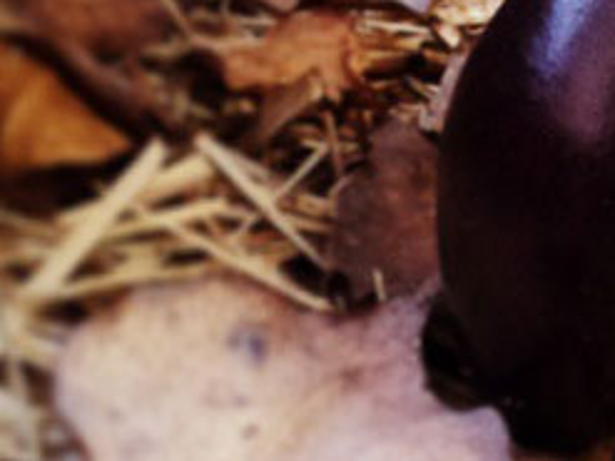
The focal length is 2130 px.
The range from the camera to the dry brown leaf @ x=257, y=434 is 15 inches.
